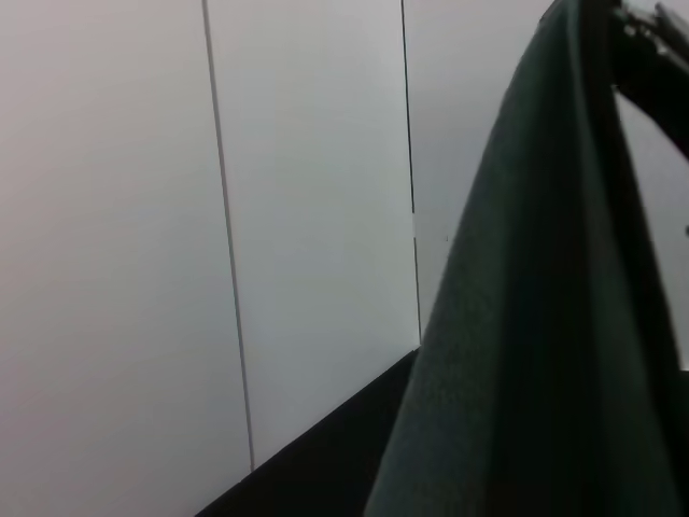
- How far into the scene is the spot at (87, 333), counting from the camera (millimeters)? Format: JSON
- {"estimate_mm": 454}
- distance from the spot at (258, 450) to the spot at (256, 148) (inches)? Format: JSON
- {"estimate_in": 11.2}
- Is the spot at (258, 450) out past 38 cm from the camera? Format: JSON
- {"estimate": true}
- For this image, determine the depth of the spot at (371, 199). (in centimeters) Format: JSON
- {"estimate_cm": 77.5}
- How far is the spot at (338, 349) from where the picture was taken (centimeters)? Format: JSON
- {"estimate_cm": 73.3}
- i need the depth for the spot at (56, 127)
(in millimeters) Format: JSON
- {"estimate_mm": 419}
